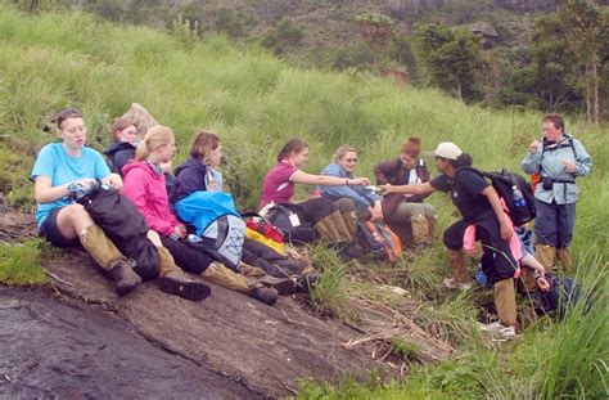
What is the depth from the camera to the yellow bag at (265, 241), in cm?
625.6
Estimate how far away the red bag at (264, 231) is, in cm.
660.2
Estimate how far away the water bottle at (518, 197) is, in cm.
643.8
